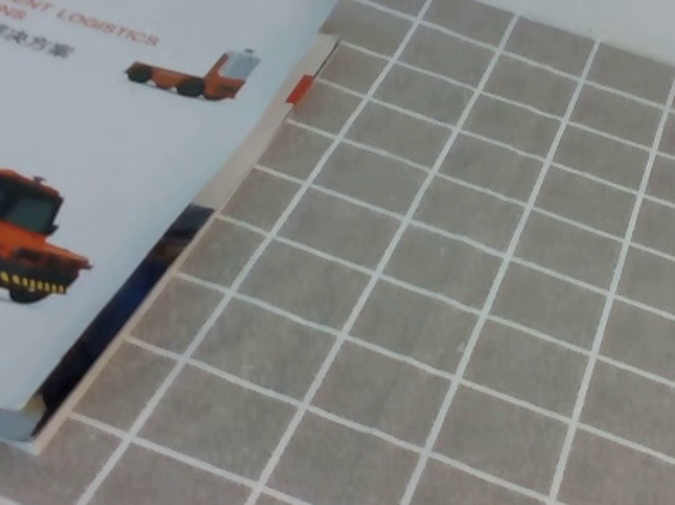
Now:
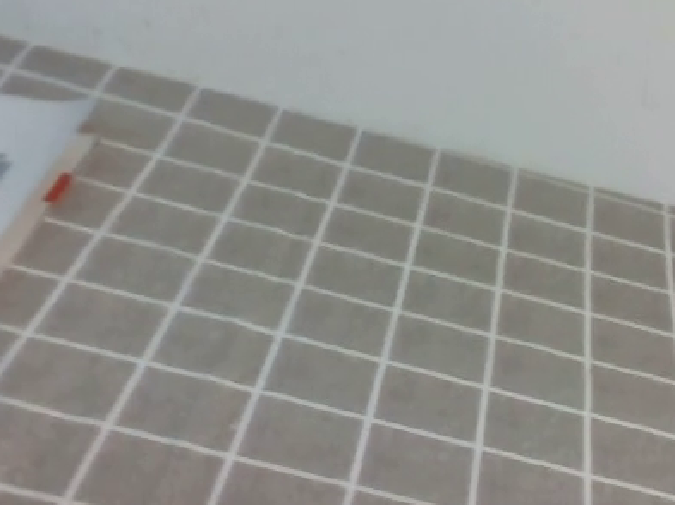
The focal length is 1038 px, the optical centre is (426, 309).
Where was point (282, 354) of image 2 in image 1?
[509, 278]
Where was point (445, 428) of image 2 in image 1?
[672, 373]
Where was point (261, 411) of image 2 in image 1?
[487, 336]
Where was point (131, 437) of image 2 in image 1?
[364, 349]
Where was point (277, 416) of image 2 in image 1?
[502, 342]
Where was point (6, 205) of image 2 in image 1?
[253, 103]
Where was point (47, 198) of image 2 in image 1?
[290, 99]
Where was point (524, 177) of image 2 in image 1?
out of view
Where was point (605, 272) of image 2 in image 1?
out of view
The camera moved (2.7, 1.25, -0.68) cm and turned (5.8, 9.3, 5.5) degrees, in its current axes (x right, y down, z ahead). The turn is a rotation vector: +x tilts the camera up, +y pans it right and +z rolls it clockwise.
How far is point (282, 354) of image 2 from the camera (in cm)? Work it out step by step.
Match in image 1: (509, 278)
Lens distortion: small
Without the rotation = (509, 278) rotated by (-5.8, -9.3, -5.5) degrees = (342, 384)
Disparity in x = 342 - 282 = 60 px
Pixels from centre = 342 - 426 = -84 px
Depth = (focal length * move right - pixels from centre * move ahead) / disparity = (1038 * 2.7 - (-84) * (-0.68)) / 60 = (2802.6 - 57.12) / 60 = 2745.48 / 60 = 45.8 cm
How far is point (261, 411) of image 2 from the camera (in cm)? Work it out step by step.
Match in image 1: (487, 336)
Lens distortion: small
Without the rotation = (487, 336) rotated by (-5.8, -9.3, -5.5) degrees = (325, 444)
Disparity in x = 325 - 261 = 64 px
Pixels from centre = 325 - 426 = -101 px
Depth = (focal length * move right - pixels from centre * move ahead) / disparity = (1038 * 2.7 - (-101) * (-0.68)) / 64 = (2802.6 - 68.68) / 64 = 2733.92 / 64 = 42.7 cm
